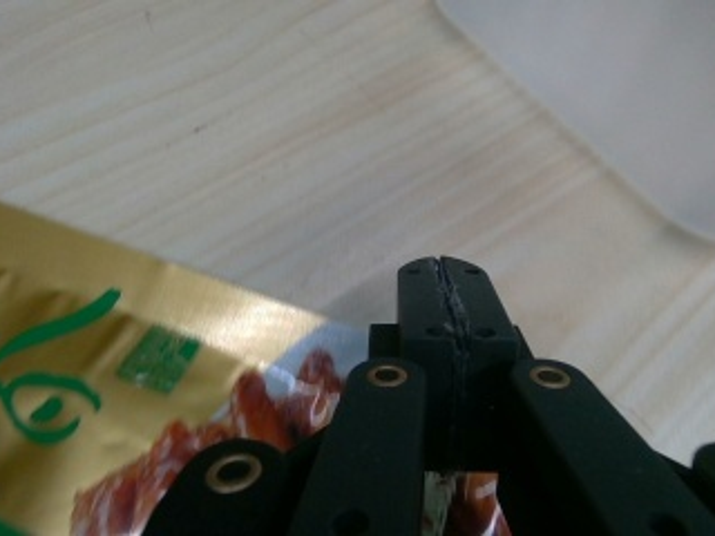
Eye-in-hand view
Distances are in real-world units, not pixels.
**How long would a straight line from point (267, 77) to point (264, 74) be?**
0.1 centimetres

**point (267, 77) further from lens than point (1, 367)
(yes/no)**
yes

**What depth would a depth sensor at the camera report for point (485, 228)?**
12.8 centimetres

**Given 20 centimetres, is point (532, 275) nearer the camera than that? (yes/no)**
yes

